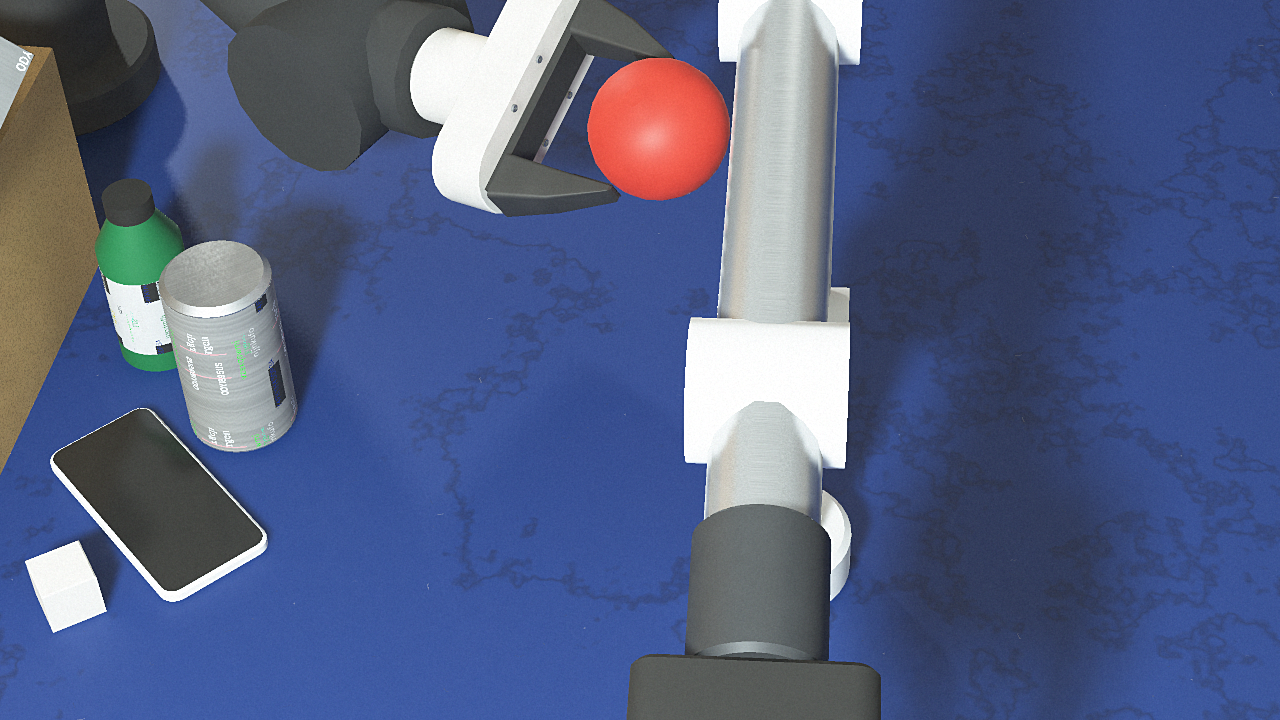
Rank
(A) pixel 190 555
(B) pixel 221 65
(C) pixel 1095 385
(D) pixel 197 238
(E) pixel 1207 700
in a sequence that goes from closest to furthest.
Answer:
(E) pixel 1207 700 < (A) pixel 190 555 < (C) pixel 1095 385 < (D) pixel 197 238 < (B) pixel 221 65

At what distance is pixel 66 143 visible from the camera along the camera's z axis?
1471 mm

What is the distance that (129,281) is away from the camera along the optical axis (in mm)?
1417

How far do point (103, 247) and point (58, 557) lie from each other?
0.204 m

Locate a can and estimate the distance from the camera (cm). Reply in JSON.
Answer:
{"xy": [229, 345], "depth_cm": 135.1}

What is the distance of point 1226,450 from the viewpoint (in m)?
1.395

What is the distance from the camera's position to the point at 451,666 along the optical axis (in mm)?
1296

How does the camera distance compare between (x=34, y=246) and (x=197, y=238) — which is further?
(x=197, y=238)

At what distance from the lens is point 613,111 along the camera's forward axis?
131.7 centimetres

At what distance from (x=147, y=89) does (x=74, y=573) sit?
1.554ft

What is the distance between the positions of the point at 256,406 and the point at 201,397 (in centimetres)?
3.3

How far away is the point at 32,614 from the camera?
4.371 ft

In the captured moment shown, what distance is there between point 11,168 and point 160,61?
0.332 metres

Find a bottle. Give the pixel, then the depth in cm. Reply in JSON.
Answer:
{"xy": [137, 271], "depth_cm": 141.1}

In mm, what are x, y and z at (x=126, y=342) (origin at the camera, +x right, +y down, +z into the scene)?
(-324, -11, 1461)

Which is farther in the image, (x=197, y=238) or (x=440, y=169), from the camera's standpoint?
(x=197, y=238)

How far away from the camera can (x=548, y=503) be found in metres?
1.381

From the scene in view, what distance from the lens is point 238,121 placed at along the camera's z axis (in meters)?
1.649

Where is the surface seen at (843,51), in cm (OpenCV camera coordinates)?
(9.7, -14.7, 110.5)
